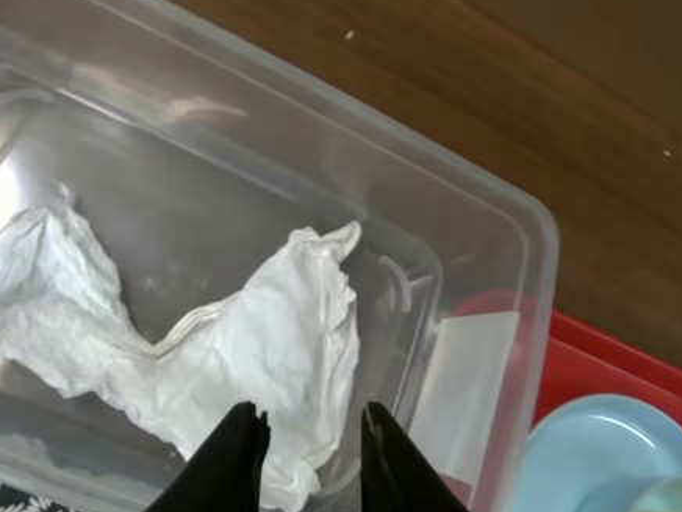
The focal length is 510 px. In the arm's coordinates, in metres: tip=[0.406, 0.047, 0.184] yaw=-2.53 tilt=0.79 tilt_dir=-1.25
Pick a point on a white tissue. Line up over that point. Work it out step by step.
White tissue: pixel (258, 348)
Going straight down, the gripper lands at: (212, 411)
Offset right in the image ≈ 0.018 m
Offset up in the image ≈ 0.031 m
Image right, in the arm's axes = (cos(yaw), sin(yaw)) = (cos(-2.53), sin(-2.53)) = (-0.819, -0.574)
Image up, in the arm's axes = (-sin(yaw), cos(yaw)) = (0.574, -0.819)
Move = offset right × image right + offset up × image up = 0.018 × (-0.819, -0.574) + 0.031 × (0.574, -0.819) = (0.003, -0.036) m
Goal = tip + move = (0.406, 0.047) + (0.003, -0.036) = (0.409, 0.011) m
Distance to move = √(0.003² + (-0.036)²) = 0.036 m
Lined up before the move (within 0.02 m)? 0.036 ≥ 0.02, so no
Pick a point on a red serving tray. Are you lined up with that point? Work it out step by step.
Red serving tray: pixel (596, 365)
Going straight down, the gripper lands at: (212, 411)
Offset right in the image ≈ 0.259 m
Offset up in the image ≈ 0.030 m
Image right, in the arm's axes = (cos(yaw), sin(yaw)) = (cos(-2.53), sin(-2.53)) = (-0.819, -0.574)
Image up, in the arm's axes = (-sin(yaw), cos(yaw)) = (0.574, -0.819)
Move = offset right × image right + offset up × image up = 0.259 × (-0.819, -0.574) + 0.030 × (0.574, -0.819) = (-0.195, -0.173) m
Goal = tip + move = (0.406, 0.047) + (-0.195, -0.173) = (0.211, -0.126) m
Distance to move = √((-0.195)² + (-0.173)²) = 0.261 m
Lined up (within 0.02 m)? 0.261 ≥ 0.02, so no
